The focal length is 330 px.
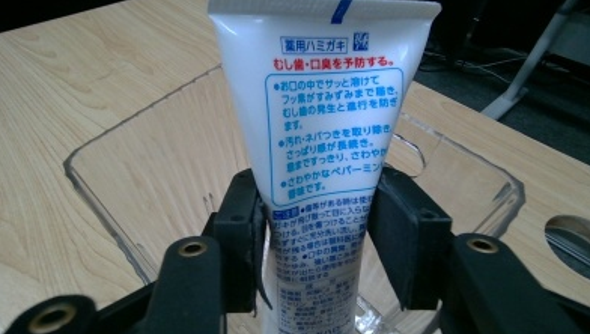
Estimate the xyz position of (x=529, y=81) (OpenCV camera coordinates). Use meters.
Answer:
(1.031, -0.375, 1.443)

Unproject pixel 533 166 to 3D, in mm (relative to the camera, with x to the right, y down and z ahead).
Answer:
(188, -1, 258)

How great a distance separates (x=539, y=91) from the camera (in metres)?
1.403

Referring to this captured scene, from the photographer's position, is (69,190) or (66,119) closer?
(69,190)

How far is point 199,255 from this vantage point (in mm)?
65

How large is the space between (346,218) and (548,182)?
242mm

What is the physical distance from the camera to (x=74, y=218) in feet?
0.677

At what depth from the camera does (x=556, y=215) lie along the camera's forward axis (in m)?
0.228

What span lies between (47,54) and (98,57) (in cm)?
5.2

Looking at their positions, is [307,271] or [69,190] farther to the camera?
[69,190]

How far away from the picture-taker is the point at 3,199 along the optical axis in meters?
0.214

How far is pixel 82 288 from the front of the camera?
178mm

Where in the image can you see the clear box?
(124,184)

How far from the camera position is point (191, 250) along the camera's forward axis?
68mm

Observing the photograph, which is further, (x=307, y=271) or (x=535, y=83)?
(x=535, y=83)

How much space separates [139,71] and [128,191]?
9.47 inches

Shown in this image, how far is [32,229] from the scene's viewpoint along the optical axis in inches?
7.86

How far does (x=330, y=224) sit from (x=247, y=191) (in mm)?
23
